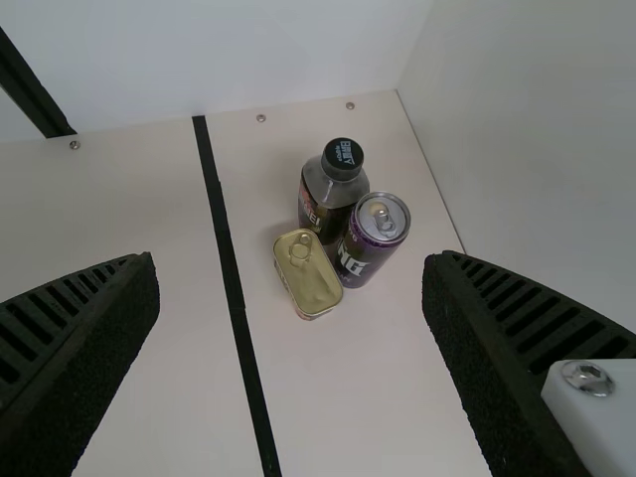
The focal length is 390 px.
Question: Depth of pixel (x=253, y=152) from the viewer?
1. 554 mm
2. 928 mm
Answer: 1

Question: Depth of pixel (x=335, y=397) from the viewer?
1. 442 mm
2. 108 mm
3. 895 mm
4. 219 mm
Answer: 1

Question: Depth of pixel (x=175, y=291) from the viewer?
1. 219 mm
2. 103 mm
3. 466 mm
4. 994 mm
Answer: 3

